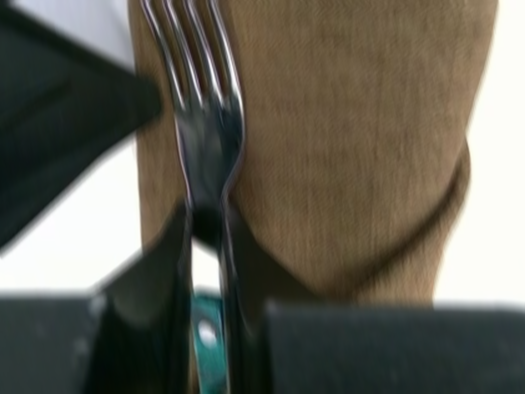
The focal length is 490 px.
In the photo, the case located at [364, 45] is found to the right of the gripper.
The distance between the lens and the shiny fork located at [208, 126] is 15 centimeters.
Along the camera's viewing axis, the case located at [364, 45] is 13 centimeters out.
